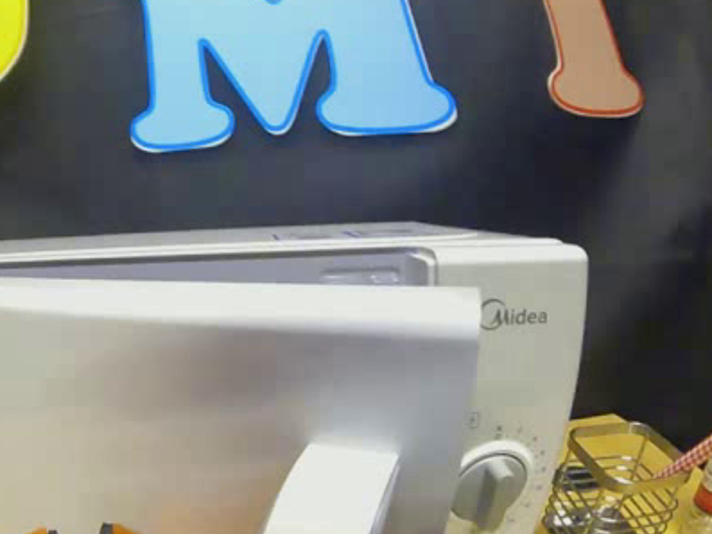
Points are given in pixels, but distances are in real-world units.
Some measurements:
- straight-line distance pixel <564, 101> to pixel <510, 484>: 0.514 metres
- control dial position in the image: <492, 484>
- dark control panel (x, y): no dark control panel visible
